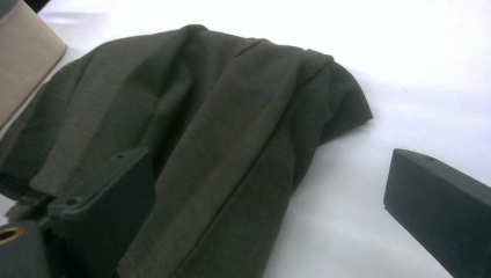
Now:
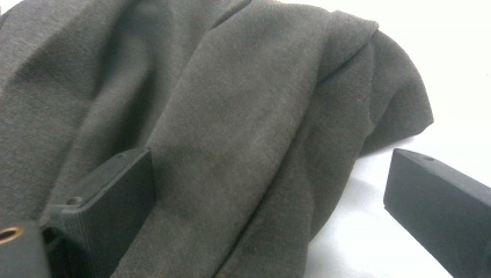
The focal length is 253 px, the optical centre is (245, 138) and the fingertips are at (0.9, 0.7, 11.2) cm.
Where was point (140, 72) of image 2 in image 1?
[187, 84]
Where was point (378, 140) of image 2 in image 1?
[336, 128]
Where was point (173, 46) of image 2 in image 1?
[207, 70]
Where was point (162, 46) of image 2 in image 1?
[200, 70]
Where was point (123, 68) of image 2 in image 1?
[177, 82]
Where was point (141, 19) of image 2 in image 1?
[189, 53]
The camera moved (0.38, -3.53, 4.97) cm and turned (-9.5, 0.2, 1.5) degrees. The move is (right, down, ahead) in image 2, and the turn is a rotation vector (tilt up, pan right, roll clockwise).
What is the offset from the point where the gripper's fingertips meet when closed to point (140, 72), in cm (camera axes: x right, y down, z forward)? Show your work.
Match in image 1: (187, 84)
Lens distortion: small
Without the rotation = (187, 84) rotated by (9.5, -0.2, -1.5) degrees = (181, 40)
Parallax in x = 181 - 140 = 41 px
Pixels from centre = 181 - 245 = -64 px
Depth = (focal length * move right - pixels from centre * move ahead) / parallax = (253 * 0.38 - (-64) * 4.97) / 41 = (96.14 - (-318.08)) / 41 = 414.22 / 41 = 10.1 cm
Right of the camera = (x - centre x) * depth / focal length = (140 - 245) * 10.1 / 253 = -4.2 cm
Down from the camera = (y - centre y) * depth / focal length = (72 - 138) * 10.1 / 253 = -2.6 cm
Offset = (right, down, depth) - fingertips = (-4.2, -2.6, 10.1) - (0.9, 0.7, 11.2) = (-5.1, -3.3, -1.1) cm
Between the fingers? no
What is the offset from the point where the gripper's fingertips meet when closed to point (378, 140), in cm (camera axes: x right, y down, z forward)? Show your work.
Match in image 1: (336, 128)
Lens distortion: small
Without the rotation = (336, 128) rotated by (9.5, -0.2, -1.5) degrees = (336, 83)
Parallax in y = 83 - 140 = -57 px
Pixels from centre = 83 - 138 = -55 px
Depth = (focal length * move down - pixels from centre * move ahead) / parallax = (253 * (-3.53) - (-55) * 4.97) / (-57) = (-893.09 - (-273.35)) / (-57) = -619.74 / (-57) = 10.9 cm
Right of the camera = (x - centre x) * depth / focal length = (378 - 245) * 10.9 / 253 = 5.7 cm
Down from the camera = (y - centre y) * depth / focal length = (140 - 138) * 10.9 / 253 = 0.1 cm
Offset = (right, down, depth) - fingertips = (5.7, 0.1, 10.9) - (0.9, 0.7, 11.2) = (4.8, -0.6, -0.3) cm
Between the fingers? maybe
